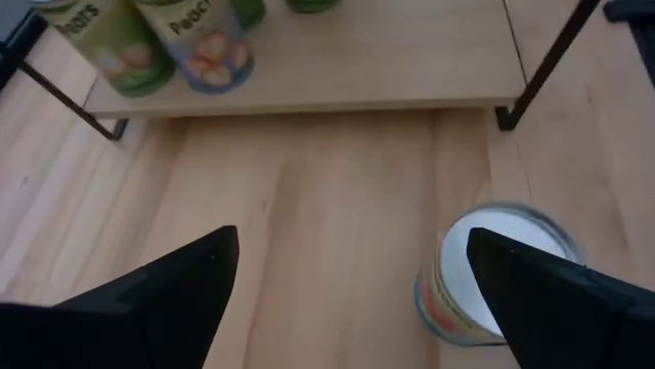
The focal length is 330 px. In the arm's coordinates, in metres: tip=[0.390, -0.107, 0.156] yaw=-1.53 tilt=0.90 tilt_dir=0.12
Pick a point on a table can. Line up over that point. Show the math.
Table can: pixel (197, 27)
Going straight down, the gripper lands at: (365, 323)
Gap right in the picture ≈ -0.111 m
Gap up in the picture ≈ 0.185 m
Picture right, in the arm's axes = (cos(yaw), sin(yaw)) = (cos(-1.53), sin(-1.53)) = (0.041, -0.999)
Picture up, in the arm's axes = (-sin(yaw), cos(yaw)) = (0.999, 0.041)
Move = gap right · picture right + gap up · picture up = -0.111 · (0.041, -0.999) + 0.185 · (0.999, 0.041) = (0.180, 0.118) m
New position = tip + move = (0.390, -0.107) + (0.180, 0.118) = (0.570, 0.011) m
Length of the move = √(0.180² + 0.118²) = 0.215 m
Lined up before the move (within 0.02 m)? 0.215 ≥ 0.02, so no
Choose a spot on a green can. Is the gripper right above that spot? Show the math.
Green can: pixel (103, 26)
Going straight down, the gripper lands at: (365, 323)
Gap right in the picture ≈ -0.183 m
Gap up in the picture ≈ 0.191 m
Picture right, in the arm's axes = (cos(yaw), sin(yaw)) = (cos(-1.53), sin(-1.53)) = (0.041, -0.999)
Picture up, in the arm's axes = (-sin(yaw), cos(yaw)) = (0.999, 0.041)
Move = gap right · picture right + gap up · picture up = -0.183 · (0.041, -0.999) + 0.191 · (0.999, 0.041) = (0.183, 0.191) m
New position = tip + move = (0.390, -0.107) + (0.183, 0.191) = (0.573, 0.084) m
Length of the move = √(0.183² + 0.191²) = 0.265 m
Lined up (within 0.02 m)? 0.265 ≥ 0.02, so no
